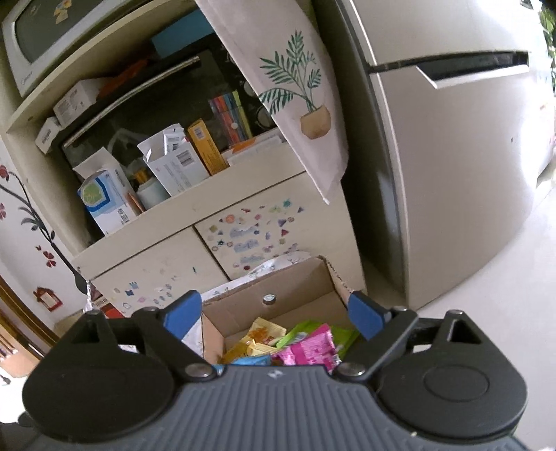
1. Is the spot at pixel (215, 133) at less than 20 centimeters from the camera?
no
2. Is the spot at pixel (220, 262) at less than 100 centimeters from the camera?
yes
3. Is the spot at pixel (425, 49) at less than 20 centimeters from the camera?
no
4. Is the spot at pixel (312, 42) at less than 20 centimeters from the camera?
no
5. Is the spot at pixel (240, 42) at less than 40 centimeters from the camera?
yes
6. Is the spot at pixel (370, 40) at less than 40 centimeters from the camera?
yes
